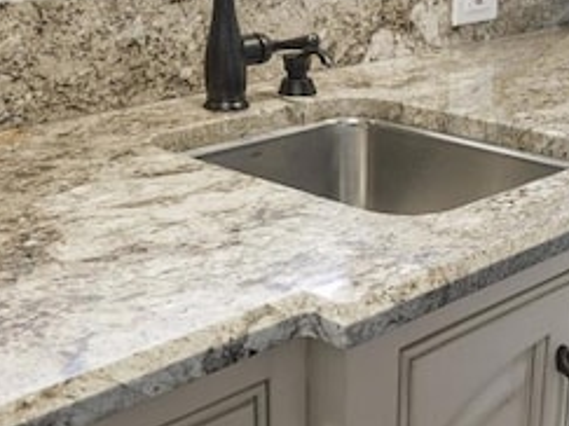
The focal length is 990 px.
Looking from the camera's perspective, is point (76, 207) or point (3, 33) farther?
point (3, 33)

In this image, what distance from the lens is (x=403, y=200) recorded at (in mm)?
1309

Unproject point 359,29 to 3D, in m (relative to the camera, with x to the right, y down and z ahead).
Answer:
(0.12, -0.29, 1.53)

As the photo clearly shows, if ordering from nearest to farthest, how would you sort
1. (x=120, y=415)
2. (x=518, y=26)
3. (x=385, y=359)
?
(x=120, y=415) → (x=385, y=359) → (x=518, y=26)

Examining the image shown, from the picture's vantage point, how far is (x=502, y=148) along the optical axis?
3.90ft

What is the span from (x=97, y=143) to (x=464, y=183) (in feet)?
1.48

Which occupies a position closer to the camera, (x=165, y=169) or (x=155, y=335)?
(x=155, y=335)

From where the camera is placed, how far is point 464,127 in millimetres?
1221

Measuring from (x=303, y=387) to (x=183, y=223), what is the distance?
0.20 m

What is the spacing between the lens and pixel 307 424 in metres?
0.77

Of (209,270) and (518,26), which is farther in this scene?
(518,26)

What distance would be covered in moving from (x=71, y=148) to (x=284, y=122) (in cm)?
29

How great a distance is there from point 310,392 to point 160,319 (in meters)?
0.15

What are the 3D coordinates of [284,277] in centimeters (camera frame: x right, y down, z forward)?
(0, 5, 75)

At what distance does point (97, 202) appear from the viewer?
93 cm

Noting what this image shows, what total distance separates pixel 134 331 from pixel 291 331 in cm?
11

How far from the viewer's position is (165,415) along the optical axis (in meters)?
0.67

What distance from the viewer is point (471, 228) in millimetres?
845

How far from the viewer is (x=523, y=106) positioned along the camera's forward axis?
1.26 metres

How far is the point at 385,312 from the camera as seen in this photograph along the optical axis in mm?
717

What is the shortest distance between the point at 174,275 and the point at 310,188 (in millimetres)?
571

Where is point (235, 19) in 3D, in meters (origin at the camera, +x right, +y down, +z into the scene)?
(-0.06, -0.24, 1.24)

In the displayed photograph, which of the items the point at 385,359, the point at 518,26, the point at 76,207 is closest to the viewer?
the point at 385,359
